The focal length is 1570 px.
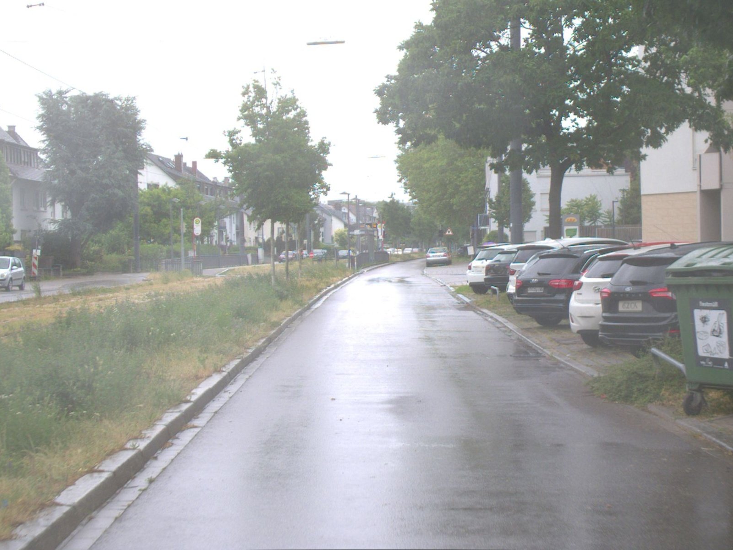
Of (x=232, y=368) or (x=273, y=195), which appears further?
(x=273, y=195)

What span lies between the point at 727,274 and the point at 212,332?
10388mm

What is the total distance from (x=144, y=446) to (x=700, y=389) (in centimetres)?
512

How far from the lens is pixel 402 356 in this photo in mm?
22089

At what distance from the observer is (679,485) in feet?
32.6

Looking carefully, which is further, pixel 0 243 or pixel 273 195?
pixel 0 243

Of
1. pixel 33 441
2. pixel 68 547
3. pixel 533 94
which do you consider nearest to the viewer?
pixel 68 547

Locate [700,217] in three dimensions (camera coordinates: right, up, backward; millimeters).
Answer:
(12766, 2205, -60036)

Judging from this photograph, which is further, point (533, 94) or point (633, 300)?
point (533, 94)

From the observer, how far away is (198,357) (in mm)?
19471

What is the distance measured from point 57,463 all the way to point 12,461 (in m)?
0.42

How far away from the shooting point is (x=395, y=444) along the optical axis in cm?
1219

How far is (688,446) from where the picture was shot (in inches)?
467

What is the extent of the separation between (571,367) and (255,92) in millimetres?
23580

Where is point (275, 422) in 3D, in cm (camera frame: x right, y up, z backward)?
(-80, -130, -1384)

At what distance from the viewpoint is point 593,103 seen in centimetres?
4179

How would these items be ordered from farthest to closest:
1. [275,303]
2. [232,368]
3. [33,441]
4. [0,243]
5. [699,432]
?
[0,243] > [275,303] > [232,368] > [699,432] > [33,441]

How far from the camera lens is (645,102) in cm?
3957

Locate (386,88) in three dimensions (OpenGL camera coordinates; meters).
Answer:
(0.56, 5.05, -42.82)

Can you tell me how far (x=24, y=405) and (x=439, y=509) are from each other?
348cm

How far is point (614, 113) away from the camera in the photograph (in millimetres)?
42013

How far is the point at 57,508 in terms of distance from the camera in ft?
27.6

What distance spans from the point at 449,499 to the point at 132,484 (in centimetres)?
199
